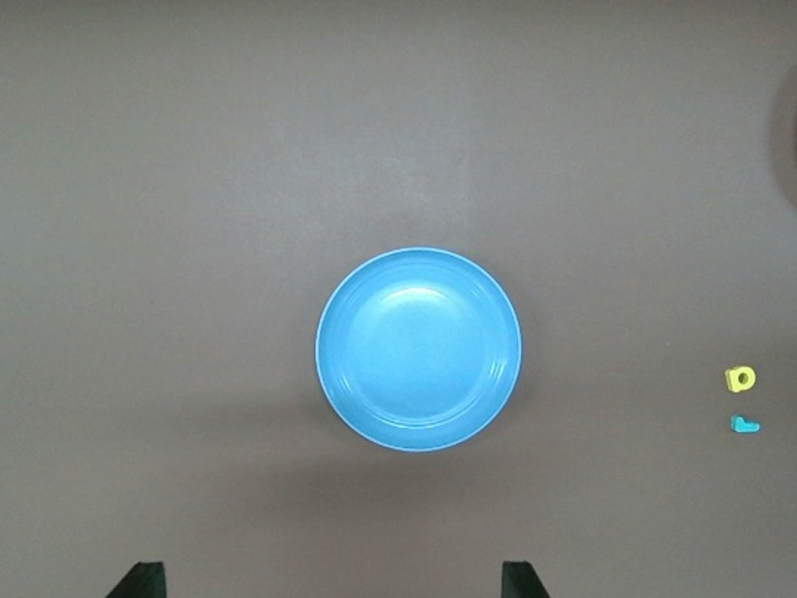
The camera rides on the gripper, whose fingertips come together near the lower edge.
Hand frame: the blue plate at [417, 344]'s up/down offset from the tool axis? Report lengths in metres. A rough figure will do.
Move 0.04 meters up.
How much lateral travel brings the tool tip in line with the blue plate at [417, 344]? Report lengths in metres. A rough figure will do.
Estimate: 0.06 meters to the right.
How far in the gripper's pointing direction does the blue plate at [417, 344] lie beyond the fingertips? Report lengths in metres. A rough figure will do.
Estimated 0.41 meters.
